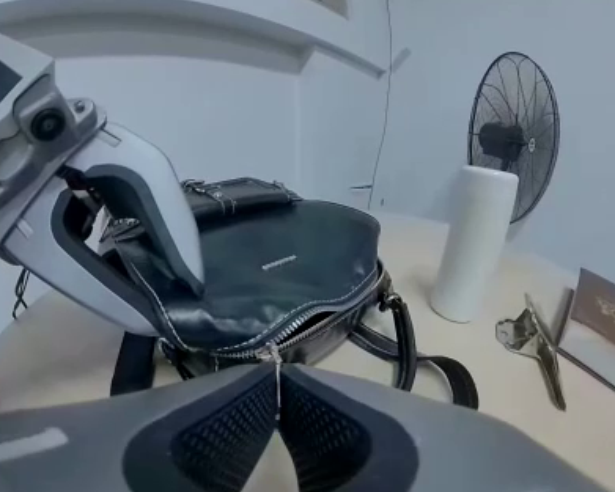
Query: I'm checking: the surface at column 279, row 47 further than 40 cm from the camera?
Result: Yes
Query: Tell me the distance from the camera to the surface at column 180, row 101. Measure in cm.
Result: 75.4
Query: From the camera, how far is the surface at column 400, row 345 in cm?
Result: 20.5
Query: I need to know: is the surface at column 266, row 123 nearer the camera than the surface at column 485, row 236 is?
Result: No
